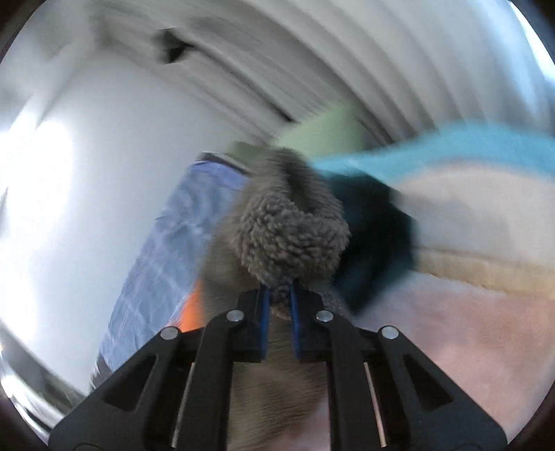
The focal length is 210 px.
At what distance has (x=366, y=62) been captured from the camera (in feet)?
1.79

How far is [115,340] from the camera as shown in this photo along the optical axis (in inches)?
36.20

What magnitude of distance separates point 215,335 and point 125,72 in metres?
1.96

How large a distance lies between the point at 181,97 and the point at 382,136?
4.451 feet

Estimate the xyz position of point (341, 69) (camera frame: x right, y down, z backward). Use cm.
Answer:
(24.4, -57.9, -62.7)

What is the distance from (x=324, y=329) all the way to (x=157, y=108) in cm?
165.4

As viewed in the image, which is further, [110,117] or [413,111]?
[110,117]

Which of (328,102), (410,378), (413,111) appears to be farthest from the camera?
(328,102)

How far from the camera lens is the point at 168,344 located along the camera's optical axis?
6.0 cm

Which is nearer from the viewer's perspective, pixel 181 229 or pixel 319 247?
pixel 319 247

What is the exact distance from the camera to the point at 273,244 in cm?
10.6

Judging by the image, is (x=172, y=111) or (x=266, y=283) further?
(x=172, y=111)

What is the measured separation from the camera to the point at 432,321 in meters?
0.15

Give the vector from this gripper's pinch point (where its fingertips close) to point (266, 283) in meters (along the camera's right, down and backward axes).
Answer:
(-0.006, -0.006, 0.024)

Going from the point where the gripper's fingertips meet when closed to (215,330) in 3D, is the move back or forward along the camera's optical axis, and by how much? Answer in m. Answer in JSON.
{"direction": "back", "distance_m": 0.060}

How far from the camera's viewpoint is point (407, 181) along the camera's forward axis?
0.28m

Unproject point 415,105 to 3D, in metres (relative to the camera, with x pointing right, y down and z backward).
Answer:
(0.508, -0.432, -0.574)

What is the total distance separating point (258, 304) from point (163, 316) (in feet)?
3.83

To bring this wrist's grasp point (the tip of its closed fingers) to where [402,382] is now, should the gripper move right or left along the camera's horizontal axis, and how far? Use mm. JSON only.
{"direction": "right", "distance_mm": 37}

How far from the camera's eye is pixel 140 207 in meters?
1.14

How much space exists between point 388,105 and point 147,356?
915 mm

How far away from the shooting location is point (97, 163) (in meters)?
1.03

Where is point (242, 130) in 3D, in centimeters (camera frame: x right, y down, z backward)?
(-23.1, -62.8, -135.2)

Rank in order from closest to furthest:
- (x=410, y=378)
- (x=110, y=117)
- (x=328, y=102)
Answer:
1. (x=410, y=378)
2. (x=328, y=102)
3. (x=110, y=117)

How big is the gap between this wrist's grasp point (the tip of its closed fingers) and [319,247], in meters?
0.04

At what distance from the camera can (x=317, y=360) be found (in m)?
0.07

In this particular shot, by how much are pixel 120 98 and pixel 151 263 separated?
123.5cm
